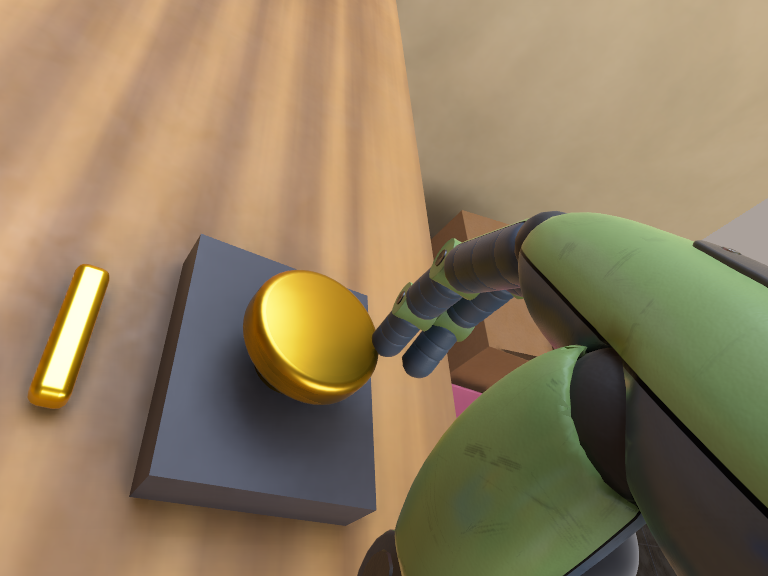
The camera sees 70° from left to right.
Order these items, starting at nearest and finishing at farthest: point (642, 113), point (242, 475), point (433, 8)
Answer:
point (242, 475) → point (433, 8) → point (642, 113)

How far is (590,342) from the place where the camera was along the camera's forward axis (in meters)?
0.085

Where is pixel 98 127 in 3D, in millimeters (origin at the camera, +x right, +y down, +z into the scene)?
(-145, -82, 279)

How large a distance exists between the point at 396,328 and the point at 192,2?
316mm

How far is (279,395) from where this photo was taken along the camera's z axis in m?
0.226

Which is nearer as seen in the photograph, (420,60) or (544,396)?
(544,396)

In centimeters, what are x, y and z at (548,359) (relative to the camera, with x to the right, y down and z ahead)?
(2.5, 1.1, 8.4)

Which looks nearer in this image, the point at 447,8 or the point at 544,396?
the point at 544,396

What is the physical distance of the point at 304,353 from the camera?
201 millimetres

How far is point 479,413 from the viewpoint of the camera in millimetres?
87

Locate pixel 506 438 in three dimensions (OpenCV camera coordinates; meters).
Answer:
(0.018, 0.022, 0.081)

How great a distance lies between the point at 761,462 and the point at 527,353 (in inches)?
51.44

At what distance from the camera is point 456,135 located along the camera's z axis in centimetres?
162.7

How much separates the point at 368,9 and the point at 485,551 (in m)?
0.596

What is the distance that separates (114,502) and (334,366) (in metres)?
0.089

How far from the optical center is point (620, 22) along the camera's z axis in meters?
1.385

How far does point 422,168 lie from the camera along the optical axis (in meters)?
1.717

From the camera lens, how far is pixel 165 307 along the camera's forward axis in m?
0.245

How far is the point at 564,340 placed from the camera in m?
0.094

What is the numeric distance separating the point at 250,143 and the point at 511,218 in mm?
1661

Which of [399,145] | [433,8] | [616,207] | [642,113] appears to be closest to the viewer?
[399,145]

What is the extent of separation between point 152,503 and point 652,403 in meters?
0.187

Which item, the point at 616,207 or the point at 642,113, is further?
the point at 616,207
